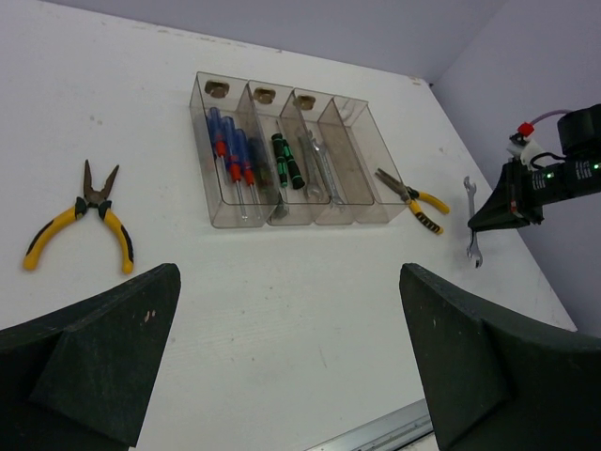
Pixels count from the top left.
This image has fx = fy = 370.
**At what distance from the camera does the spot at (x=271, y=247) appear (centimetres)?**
49.6 centimetres.

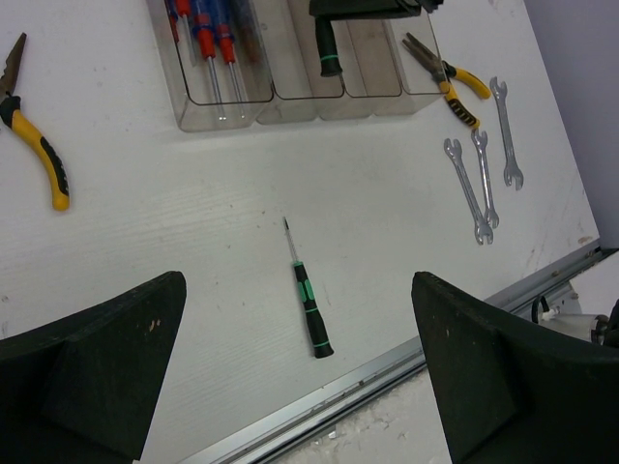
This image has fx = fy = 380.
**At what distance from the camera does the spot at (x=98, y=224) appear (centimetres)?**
30.6 centimetres.

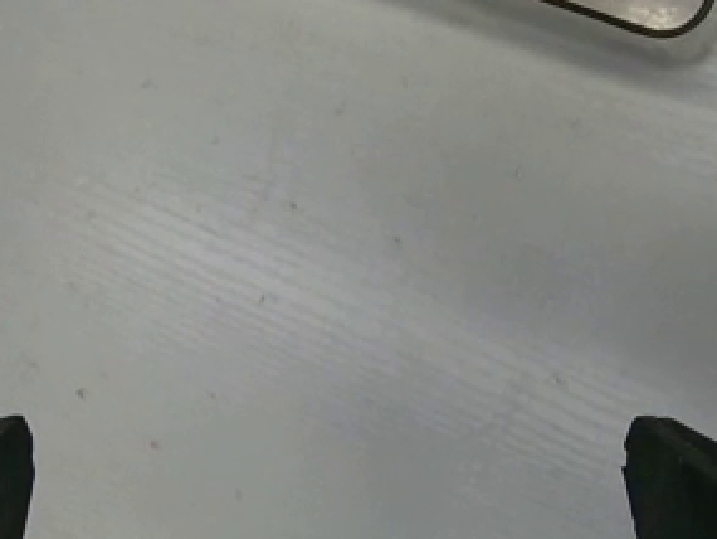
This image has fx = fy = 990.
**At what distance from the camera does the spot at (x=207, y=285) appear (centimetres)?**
30.7 centimetres.

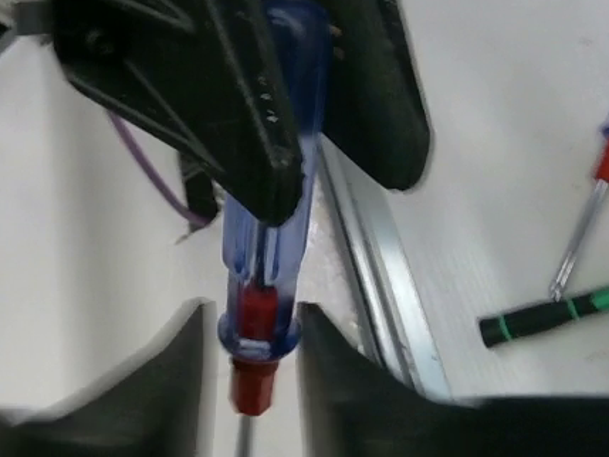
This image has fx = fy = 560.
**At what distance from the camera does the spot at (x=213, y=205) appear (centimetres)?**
44.7 centimetres.

